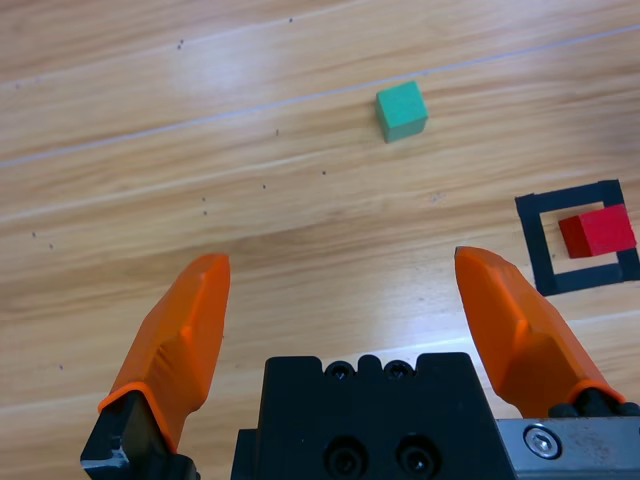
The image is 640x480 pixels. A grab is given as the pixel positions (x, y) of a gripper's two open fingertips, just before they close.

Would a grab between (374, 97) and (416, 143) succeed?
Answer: Yes

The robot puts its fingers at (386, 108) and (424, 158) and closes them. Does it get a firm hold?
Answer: No

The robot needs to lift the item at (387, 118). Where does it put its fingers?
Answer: [[383, 81], [417, 154]]

